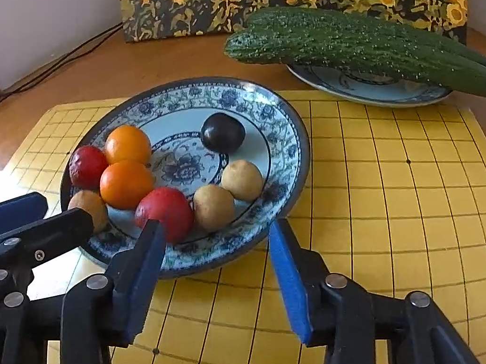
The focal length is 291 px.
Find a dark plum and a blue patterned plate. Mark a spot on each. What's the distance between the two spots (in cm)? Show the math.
Dark plum: at (223, 131), depth: about 18.8 cm
Blue patterned plate: at (281, 126), depth: about 19.9 cm
Difference across the image: about 4.0 cm
Depth difference = 19.9 - 18.8 = 1.1 cm
Straight-line distance = sqrt(difference across the image^2 + depth difference^2) = sqrt(4.0^2 + 1.1^2) = 4.1 cm
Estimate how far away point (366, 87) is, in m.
0.223
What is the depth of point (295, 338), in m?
0.114
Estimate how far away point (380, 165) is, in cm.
17.4
